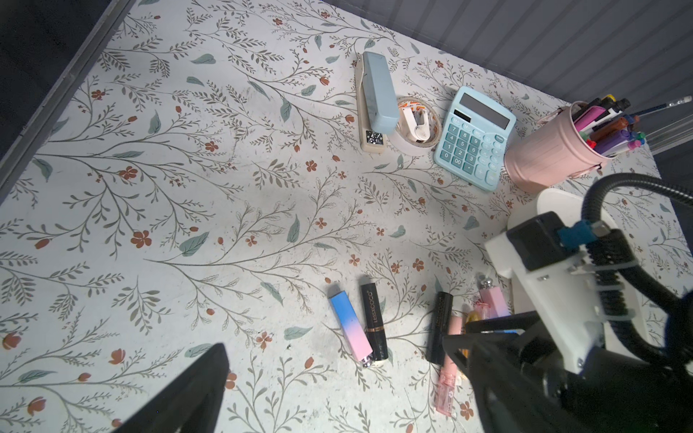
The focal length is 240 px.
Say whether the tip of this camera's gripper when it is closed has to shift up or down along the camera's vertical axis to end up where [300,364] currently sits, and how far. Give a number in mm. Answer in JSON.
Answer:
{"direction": "down", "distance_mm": 98}

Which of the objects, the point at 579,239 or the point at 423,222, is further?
the point at 423,222

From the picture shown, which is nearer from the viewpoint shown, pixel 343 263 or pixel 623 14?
pixel 343 263

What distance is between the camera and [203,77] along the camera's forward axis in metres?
0.336

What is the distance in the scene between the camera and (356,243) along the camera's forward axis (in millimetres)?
320

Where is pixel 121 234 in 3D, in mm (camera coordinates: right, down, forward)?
(-235, 17, 253)

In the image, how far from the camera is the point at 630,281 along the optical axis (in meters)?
0.143

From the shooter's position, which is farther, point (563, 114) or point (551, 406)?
point (563, 114)

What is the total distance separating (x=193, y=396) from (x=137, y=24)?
463mm

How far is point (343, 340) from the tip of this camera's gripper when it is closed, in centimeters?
20.1

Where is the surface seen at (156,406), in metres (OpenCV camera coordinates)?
(-0.051, 0.048, 0.065)

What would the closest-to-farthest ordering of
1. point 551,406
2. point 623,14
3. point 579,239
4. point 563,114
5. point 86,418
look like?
point 551,406 < point 579,239 < point 86,418 < point 563,114 < point 623,14

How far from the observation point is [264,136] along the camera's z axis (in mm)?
333

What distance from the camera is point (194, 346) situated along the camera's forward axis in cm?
24.1

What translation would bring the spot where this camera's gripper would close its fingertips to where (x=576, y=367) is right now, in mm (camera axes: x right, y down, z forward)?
(141, 36, 52)

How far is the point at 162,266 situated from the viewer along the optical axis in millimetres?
255

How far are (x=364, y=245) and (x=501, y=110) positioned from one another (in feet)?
1.126

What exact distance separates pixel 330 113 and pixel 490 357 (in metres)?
0.358

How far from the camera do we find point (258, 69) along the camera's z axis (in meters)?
0.365

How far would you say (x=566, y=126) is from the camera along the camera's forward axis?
0.349m

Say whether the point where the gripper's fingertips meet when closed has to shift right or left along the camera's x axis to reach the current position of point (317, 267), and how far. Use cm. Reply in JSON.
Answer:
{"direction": "left", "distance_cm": 3.5}

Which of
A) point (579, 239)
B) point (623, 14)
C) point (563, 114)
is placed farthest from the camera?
point (623, 14)

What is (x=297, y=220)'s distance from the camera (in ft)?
1.013

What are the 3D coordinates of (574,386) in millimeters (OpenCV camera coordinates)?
(139, 97, 148)

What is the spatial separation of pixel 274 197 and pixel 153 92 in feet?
0.655

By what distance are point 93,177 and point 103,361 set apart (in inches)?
6.97

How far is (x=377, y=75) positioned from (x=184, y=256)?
1.084 ft
